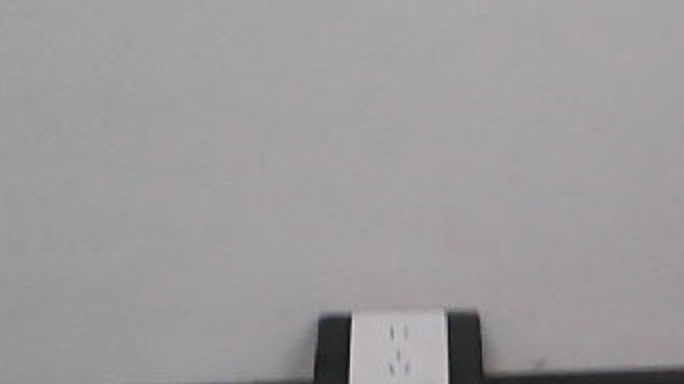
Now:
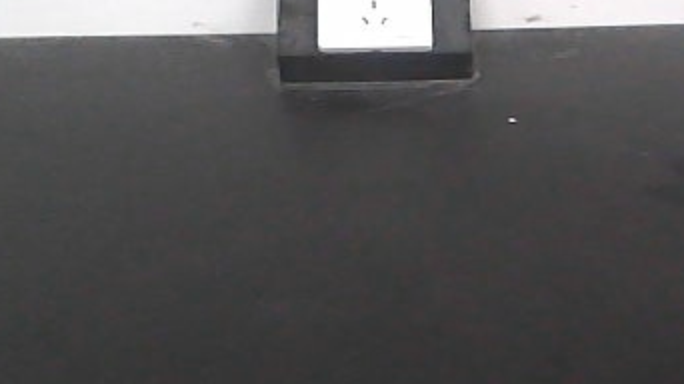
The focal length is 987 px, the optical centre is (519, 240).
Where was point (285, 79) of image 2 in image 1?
out of view
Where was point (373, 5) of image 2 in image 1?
[398, 355]
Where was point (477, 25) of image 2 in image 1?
[488, 370]
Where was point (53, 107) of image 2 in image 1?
out of view
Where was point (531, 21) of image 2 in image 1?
[537, 366]
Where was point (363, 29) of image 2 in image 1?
[388, 375]
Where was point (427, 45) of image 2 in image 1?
out of view
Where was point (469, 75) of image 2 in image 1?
out of view
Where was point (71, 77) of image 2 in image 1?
out of view
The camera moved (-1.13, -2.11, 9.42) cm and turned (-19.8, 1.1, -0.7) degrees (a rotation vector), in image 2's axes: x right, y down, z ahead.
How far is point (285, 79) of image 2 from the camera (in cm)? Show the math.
In image 1: out of view, so can't triangulate
Depth by eye ≈ 74.5 cm
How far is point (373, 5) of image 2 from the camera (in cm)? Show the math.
In image 1: (398, 355)
Lens distortion: small
Without the rotation = (398, 355) rotated by (19.8, -1.1, 0.7) degrees = (377, 8)
Shift in x = 377 - 373 = 4 px, too small to triangulate
Depth by eye ≈ 75.1 cm
